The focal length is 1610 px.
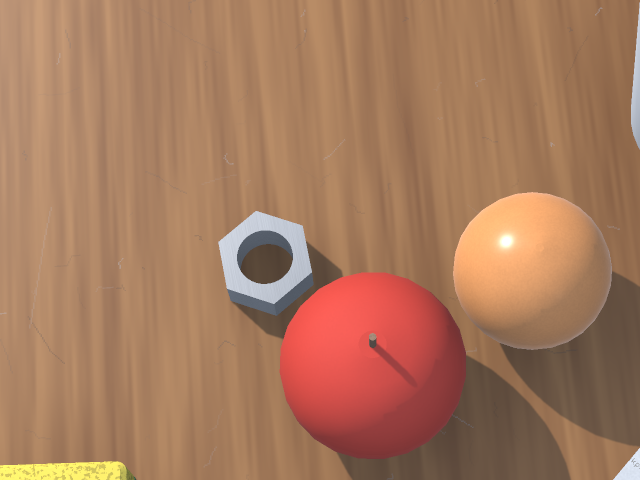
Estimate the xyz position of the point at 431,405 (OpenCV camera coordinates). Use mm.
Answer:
(38, 56, 545)

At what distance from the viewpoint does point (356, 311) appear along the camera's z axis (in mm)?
546

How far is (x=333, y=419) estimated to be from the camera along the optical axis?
0.545m

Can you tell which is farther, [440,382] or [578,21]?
[578,21]

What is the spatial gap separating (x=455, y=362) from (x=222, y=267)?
10.9cm

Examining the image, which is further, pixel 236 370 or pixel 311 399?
pixel 236 370

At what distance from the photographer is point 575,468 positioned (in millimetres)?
586

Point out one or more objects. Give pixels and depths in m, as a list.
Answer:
- nut (254, 237): 0.605 m

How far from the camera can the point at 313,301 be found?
0.559 m

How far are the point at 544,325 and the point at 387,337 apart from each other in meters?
0.058

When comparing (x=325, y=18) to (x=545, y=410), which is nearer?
(x=545, y=410)

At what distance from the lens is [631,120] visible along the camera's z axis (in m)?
0.623

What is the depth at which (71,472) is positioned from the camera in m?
0.562

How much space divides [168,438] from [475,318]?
122mm

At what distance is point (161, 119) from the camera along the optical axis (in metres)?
0.633

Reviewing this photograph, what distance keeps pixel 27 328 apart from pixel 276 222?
0.338 ft

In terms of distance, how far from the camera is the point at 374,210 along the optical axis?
2.031ft

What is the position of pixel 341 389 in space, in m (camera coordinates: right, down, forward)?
(0.007, 0.050, 0.540)
